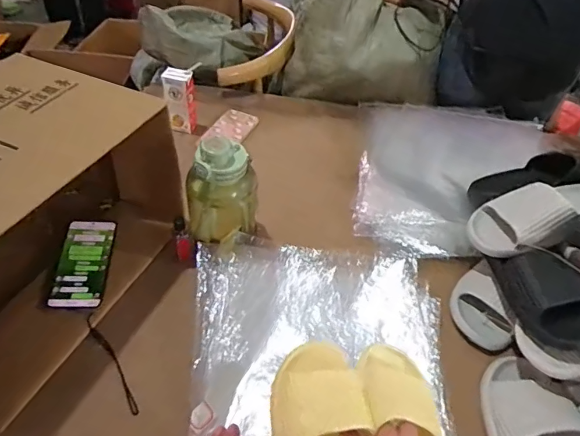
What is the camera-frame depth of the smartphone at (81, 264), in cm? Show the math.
Edges: (93, 221), (72, 308)
Physical size across the view ≈ 14.0 cm
Size in the image = √((93 - 72)² + (308 - 221)²) = 89 px
Focal length ≈ 440 px
Depth = focal length · physical size / size in the image = 440 · 14.0 / 89 = 69.2 cm
